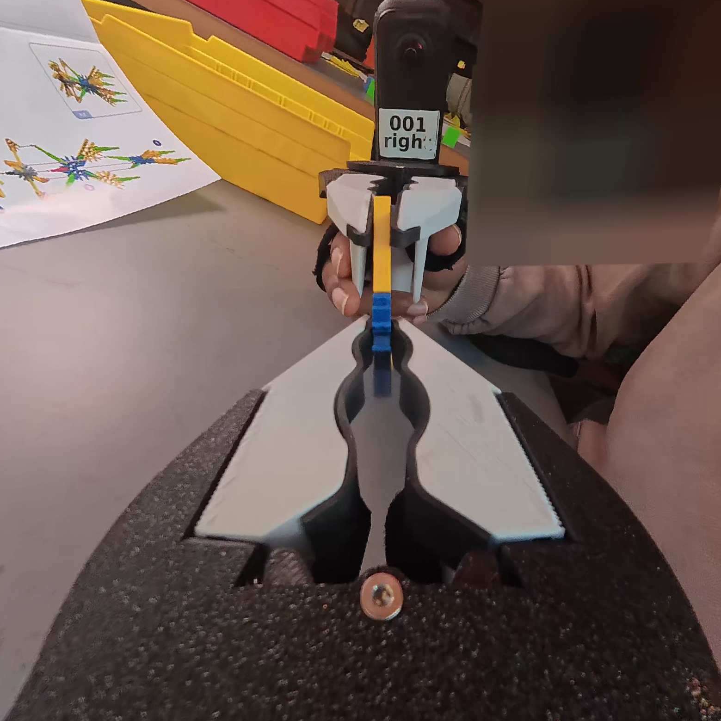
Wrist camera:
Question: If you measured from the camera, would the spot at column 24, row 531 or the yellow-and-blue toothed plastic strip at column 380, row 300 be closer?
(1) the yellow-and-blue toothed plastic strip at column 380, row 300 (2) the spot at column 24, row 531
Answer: (1) the yellow-and-blue toothed plastic strip at column 380, row 300

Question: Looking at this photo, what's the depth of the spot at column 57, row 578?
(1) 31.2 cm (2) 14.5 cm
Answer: (2) 14.5 cm

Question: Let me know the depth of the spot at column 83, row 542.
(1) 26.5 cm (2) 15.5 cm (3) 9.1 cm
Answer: (2) 15.5 cm

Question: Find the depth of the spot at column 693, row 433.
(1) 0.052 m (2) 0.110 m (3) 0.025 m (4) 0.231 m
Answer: (4) 0.231 m

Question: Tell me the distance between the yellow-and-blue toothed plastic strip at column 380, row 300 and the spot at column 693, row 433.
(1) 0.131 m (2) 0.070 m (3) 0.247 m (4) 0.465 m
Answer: (3) 0.247 m

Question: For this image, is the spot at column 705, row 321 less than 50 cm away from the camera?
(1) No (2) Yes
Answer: (2) Yes

